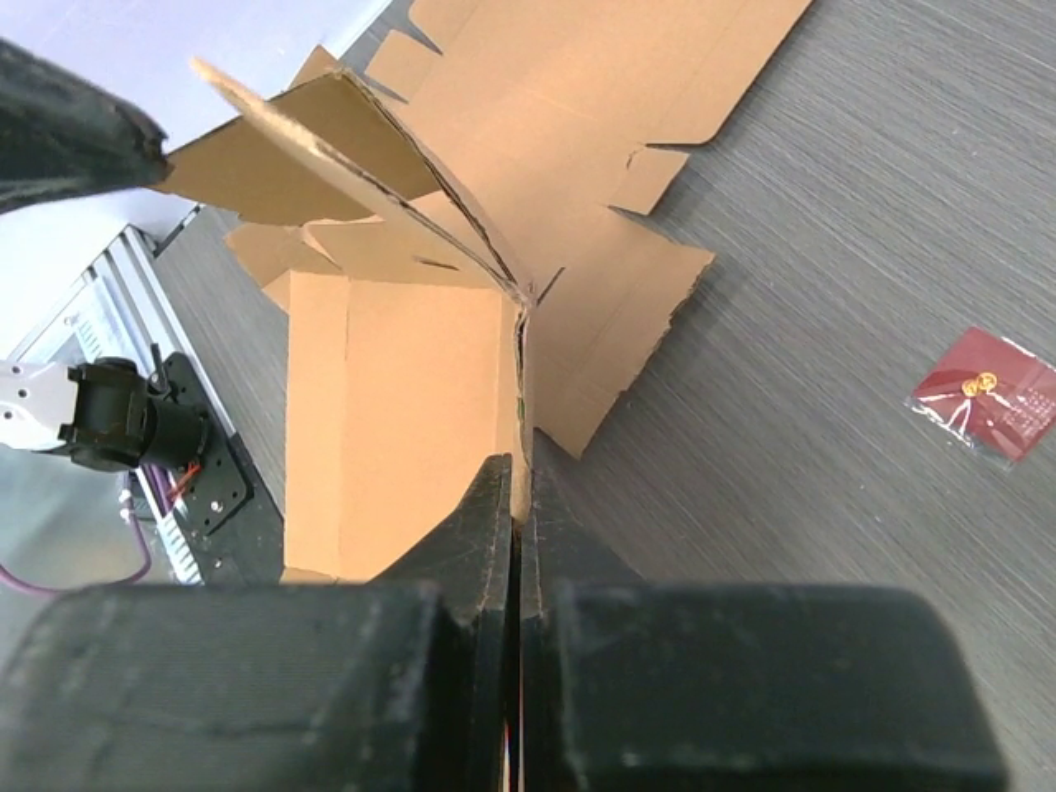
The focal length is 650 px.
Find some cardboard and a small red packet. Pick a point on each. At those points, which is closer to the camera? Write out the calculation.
Cardboard: pixel (545, 99), depth ~ 57.4 cm
Small red packet: pixel (987, 391), depth ~ 39.6 cm
Compare the depths: 39.6 < 57.4
Closer: small red packet
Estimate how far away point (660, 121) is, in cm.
52.2
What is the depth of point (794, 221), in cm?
46.8
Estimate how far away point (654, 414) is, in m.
0.476
